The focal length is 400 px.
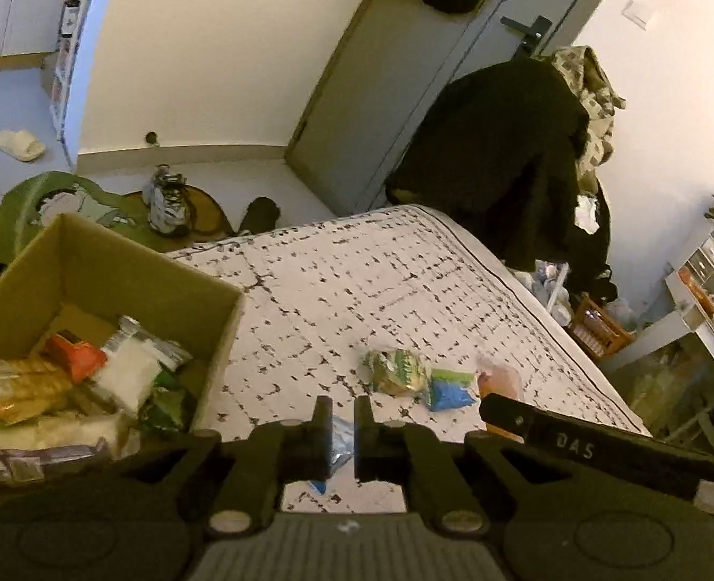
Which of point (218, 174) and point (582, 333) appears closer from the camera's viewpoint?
point (582, 333)

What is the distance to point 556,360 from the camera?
1.841 ft

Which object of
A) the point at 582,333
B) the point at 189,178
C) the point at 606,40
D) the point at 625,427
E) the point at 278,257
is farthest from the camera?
the point at 189,178

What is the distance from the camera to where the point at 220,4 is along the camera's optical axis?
92.7cm

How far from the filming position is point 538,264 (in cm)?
79.7

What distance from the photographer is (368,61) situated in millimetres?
1315

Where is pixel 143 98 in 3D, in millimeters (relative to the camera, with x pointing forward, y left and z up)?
(1006, 660, 611)

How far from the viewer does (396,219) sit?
619 millimetres

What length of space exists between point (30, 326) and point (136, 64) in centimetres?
106.2

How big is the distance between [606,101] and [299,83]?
1.129 meters

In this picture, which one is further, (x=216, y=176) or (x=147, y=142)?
(x=216, y=176)

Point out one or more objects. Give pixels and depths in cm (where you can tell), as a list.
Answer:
- blue packet (450, 389): 38.7 cm
- cardboard box (85, 259): 23.9 cm
- green snack (396, 371): 37.3 cm
- small blue-and-white snack packet (339, 445)

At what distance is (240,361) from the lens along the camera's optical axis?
0.330m

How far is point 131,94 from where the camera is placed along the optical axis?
3.171 ft

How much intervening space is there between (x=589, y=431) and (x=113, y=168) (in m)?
1.382

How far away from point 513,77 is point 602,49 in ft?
1.723

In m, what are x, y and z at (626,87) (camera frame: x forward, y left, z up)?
(0.813, -0.755, 0.579)

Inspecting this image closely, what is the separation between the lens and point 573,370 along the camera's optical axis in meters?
0.571
